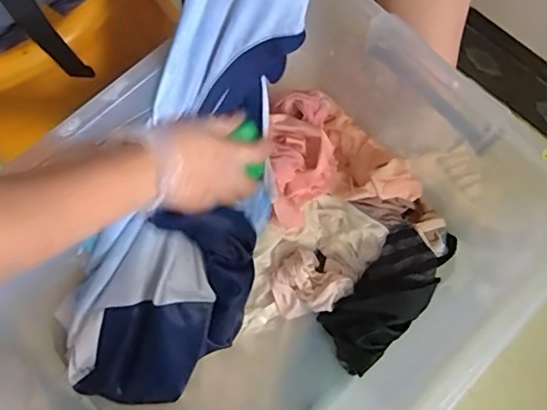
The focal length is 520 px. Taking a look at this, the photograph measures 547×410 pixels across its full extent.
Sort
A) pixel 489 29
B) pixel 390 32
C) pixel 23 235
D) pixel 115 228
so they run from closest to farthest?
pixel 23 235, pixel 390 32, pixel 115 228, pixel 489 29

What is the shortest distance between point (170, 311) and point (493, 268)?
349 mm

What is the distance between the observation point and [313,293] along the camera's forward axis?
55.4 centimetres

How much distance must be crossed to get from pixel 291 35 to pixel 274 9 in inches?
1.03

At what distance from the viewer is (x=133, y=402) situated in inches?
23.03

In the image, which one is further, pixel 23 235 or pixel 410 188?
pixel 410 188

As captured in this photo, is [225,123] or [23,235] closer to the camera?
[23,235]

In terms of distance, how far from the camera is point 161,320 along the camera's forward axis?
547 mm

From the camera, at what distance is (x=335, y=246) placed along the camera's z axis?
23.25 inches

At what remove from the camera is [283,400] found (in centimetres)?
58.4

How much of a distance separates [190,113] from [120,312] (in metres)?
0.224

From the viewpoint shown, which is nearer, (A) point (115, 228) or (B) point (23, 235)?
(B) point (23, 235)

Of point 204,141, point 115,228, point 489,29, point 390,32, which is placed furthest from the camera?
point 489,29

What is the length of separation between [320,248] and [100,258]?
0.233 metres

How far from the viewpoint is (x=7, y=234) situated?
0.312 m

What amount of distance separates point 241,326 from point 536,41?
18.35 inches

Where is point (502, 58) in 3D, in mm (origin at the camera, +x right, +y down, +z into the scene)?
(296, -189, 635)

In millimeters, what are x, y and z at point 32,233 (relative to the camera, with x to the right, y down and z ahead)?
(-143, 16, 325)

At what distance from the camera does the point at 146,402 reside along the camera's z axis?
585 mm

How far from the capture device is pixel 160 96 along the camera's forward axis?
1.444ft

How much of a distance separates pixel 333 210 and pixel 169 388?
0.838ft

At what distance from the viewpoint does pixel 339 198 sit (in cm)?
58.4

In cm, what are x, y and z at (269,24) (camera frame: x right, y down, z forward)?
(-0.2, -13.3, 37.0)
